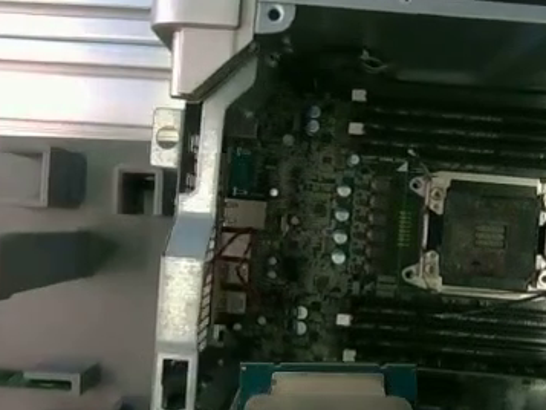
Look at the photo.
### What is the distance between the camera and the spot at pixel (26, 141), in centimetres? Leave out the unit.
40.9

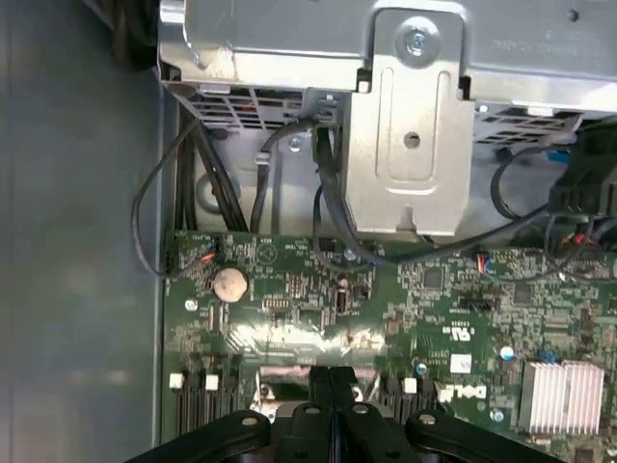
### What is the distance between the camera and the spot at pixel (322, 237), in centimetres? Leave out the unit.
23.4

